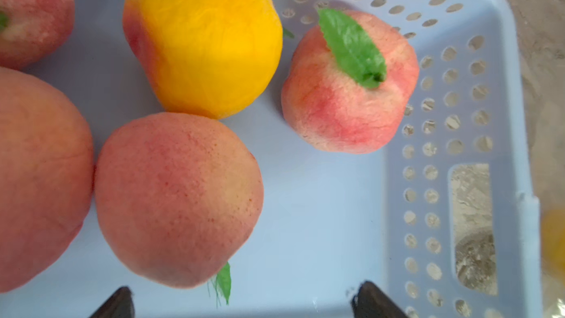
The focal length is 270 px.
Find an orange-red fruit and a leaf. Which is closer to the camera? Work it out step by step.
Orange-red fruit: pixel (178, 190), depth: about 9.4 cm
Leaf: pixel (353, 48), depth: about 13.0 cm
Compare the depths: 9.4 < 13.0
Answer: orange-red fruit
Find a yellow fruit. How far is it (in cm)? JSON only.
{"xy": [202, 28], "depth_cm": 10.0}
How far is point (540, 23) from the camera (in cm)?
33.7
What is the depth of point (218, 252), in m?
0.10
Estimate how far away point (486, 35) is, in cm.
16.2
